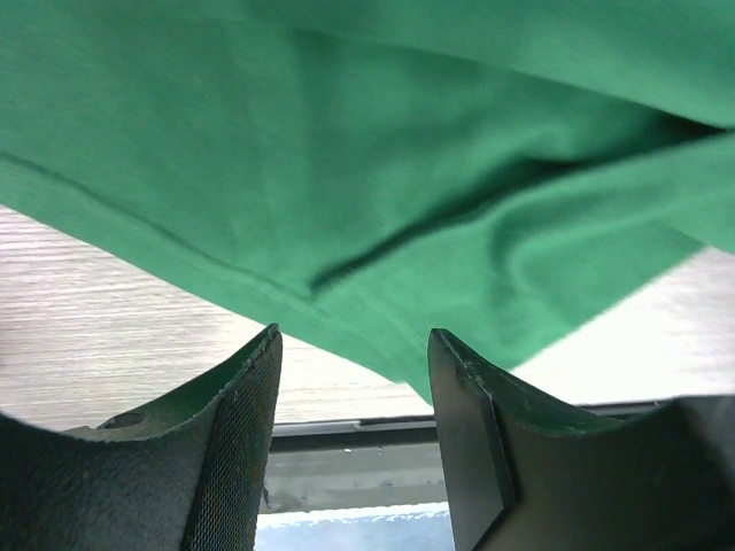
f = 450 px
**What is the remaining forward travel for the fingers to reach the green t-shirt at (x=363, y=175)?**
Estimated 1.7 inches.

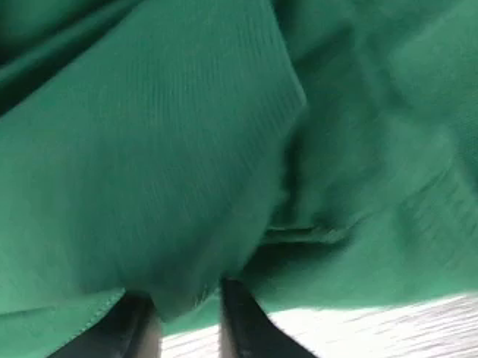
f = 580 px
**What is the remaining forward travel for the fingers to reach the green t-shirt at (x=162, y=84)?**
Estimated 0.7 inches.

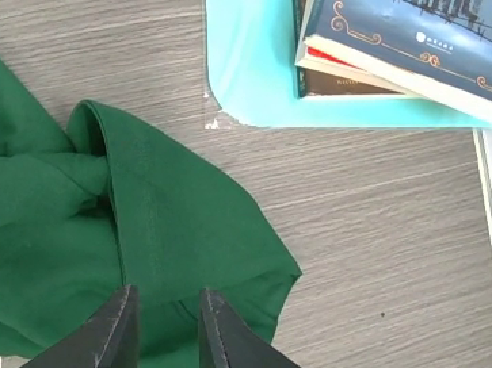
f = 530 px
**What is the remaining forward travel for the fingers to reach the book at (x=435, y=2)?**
Estimated 9.0 inches.

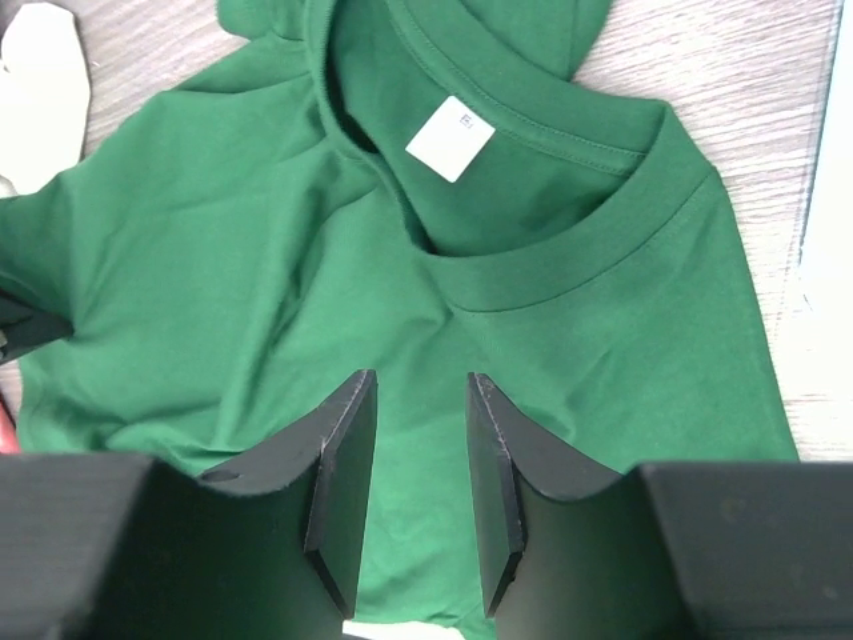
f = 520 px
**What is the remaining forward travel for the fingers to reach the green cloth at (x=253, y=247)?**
Estimated 6.6 inches.

